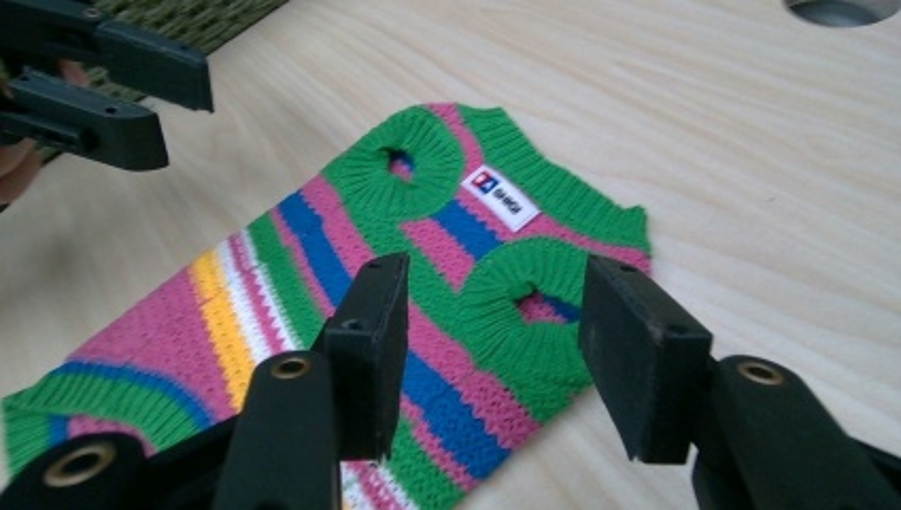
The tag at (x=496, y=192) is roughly 0.6 in across.
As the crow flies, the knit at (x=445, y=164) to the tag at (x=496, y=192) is 1.3 in.
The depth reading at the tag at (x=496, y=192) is 7.8 in.
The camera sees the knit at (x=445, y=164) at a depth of 8.6 in.
